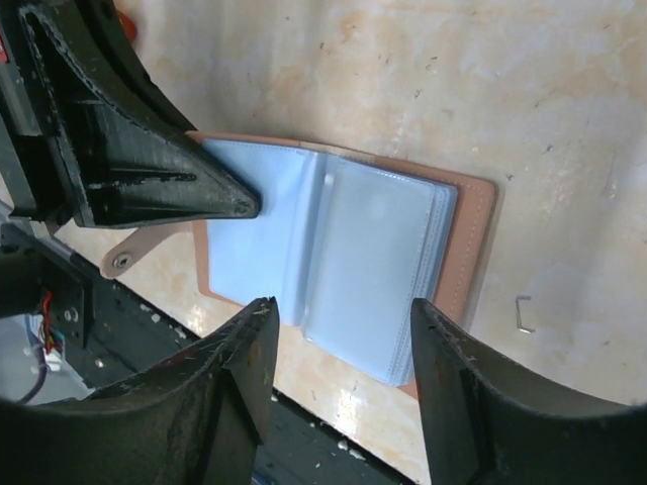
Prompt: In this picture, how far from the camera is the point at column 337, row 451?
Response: From where the picture was taken, the point at column 337, row 451 is about 24.5 cm away.

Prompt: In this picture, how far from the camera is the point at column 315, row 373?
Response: From where the picture was taken, the point at column 315, row 373 is about 24.9 cm away.

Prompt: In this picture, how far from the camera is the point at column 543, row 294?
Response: From where the picture was taken, the point at column 543, row 294 is about 16.6 cm away.

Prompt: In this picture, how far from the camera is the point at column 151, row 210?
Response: From where the picture was taken, the point at column 151, row 210 is about 22.9 cm away.

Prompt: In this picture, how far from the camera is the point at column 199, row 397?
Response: From where the picture was taken, the point at column 199, row 397 is about 7.2 cm away.

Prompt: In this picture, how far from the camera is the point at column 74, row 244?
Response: From where the picture was taken, the point at column 74, row 244 is about 42.5 cm away.

